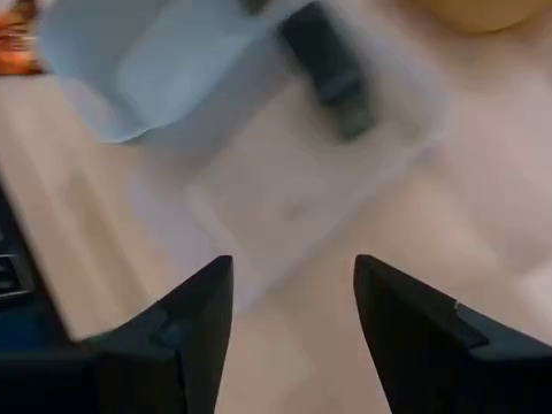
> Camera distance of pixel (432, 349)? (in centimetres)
Depth: 7.4 centimetres.
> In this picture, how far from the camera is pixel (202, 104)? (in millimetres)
Its depth is about 315 millimetres.
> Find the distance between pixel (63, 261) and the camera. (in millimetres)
About 358 millimetres from the camera.
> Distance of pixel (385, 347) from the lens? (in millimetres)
96 millimetres, roughly.
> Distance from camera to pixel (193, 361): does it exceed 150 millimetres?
Nope.
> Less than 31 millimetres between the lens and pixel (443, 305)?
Nope.
